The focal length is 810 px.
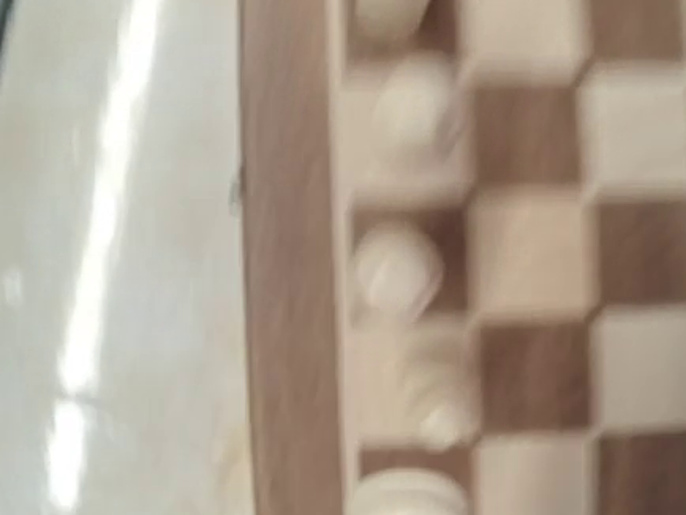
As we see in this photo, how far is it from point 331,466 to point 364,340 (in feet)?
0.107

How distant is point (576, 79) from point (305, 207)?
0.239 feet

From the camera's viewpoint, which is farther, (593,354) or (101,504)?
(101,504)

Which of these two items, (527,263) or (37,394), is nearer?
(527,263)

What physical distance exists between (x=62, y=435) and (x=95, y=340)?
0.030 metres

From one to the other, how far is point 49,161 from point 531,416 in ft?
0.478

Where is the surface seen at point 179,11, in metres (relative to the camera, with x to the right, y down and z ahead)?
(-0.046, -0.067, 0.216)

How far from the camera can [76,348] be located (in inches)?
8.67

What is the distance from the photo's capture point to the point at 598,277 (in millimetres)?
191

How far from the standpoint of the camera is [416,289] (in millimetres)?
190

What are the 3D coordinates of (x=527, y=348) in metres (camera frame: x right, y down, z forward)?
(0.045, 0.022, 0.192)

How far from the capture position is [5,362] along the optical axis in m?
0.221

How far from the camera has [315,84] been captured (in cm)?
19.1

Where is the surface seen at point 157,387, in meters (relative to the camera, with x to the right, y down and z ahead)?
(-0.051, 0.036, 0.220)

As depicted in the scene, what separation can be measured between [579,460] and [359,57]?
0.113 metres

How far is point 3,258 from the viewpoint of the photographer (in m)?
0.220

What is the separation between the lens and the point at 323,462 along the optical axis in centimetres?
19.5

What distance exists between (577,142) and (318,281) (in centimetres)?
7.1

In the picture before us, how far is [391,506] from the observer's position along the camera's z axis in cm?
10.4

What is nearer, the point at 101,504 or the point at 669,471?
the point at 669,471

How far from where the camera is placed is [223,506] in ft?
0.728
